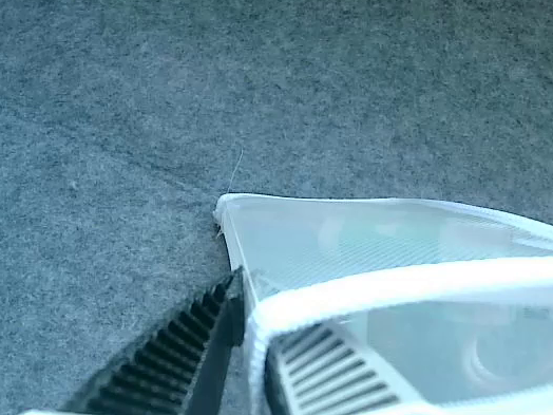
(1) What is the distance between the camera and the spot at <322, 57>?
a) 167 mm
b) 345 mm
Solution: b
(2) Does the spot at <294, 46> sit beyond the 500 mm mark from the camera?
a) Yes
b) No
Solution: b
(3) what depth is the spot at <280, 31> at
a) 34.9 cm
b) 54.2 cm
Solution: a
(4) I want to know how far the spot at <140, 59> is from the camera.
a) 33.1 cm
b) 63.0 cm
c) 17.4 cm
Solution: a
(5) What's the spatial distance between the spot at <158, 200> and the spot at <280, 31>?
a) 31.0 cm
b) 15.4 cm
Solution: b
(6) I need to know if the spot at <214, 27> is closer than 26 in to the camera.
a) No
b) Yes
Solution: b
